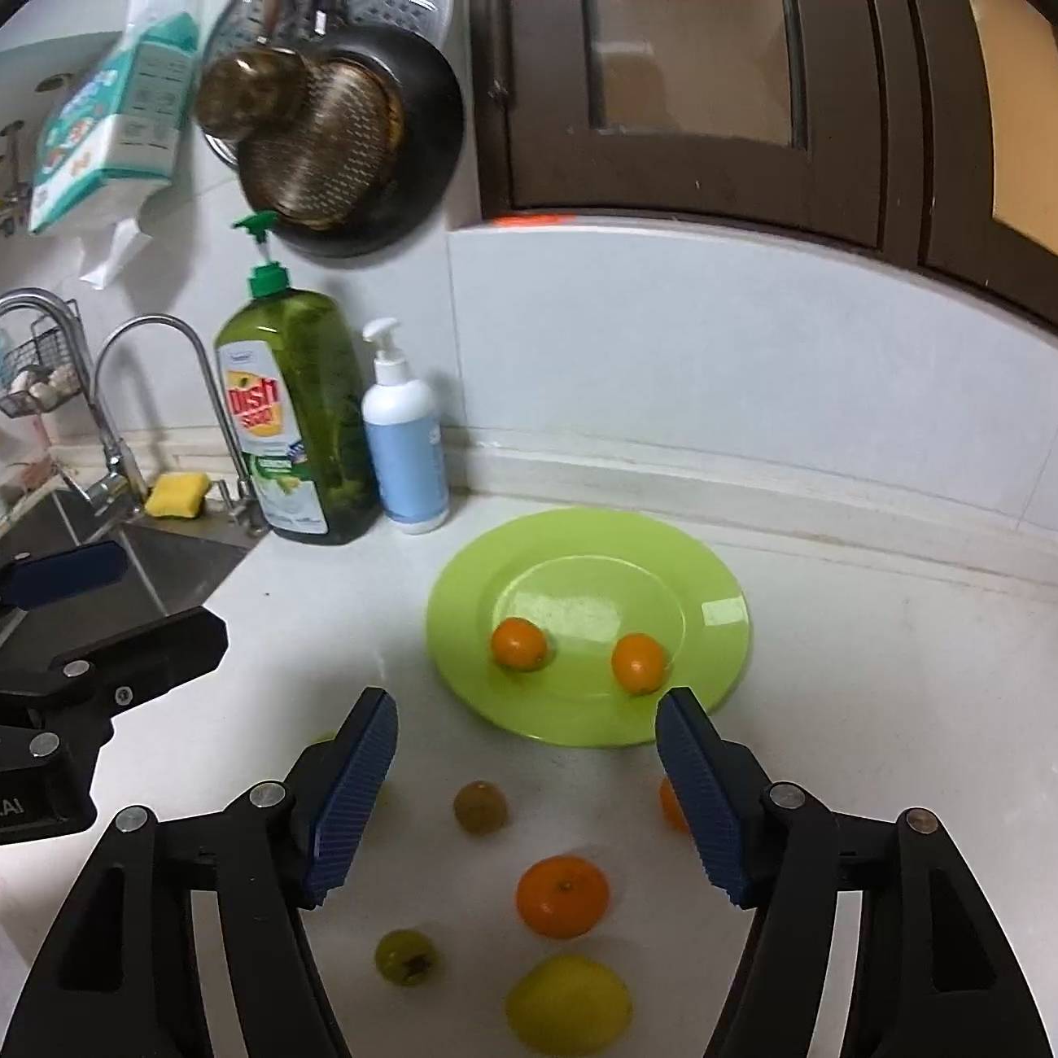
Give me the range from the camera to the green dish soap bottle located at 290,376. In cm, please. 32.9 cm.
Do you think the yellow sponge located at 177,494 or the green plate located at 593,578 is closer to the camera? The green plate.
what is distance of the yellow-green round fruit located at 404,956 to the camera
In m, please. 0.163 m.
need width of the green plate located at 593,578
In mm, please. 216 mm.
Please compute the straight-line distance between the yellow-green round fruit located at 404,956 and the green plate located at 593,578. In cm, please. 28.7 cm.
